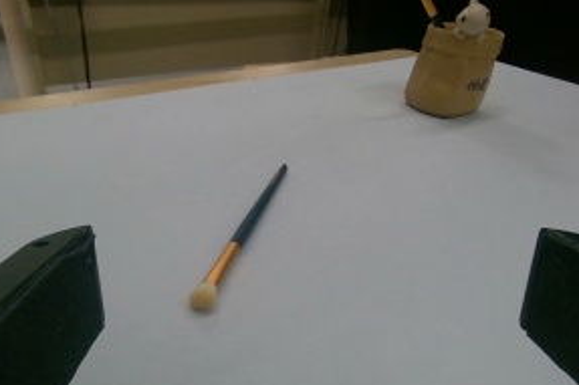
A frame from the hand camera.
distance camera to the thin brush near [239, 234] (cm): 24.3
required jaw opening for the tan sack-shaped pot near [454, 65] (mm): 72
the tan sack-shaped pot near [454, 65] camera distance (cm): 41.3
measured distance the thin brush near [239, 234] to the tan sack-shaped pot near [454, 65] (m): 0.305
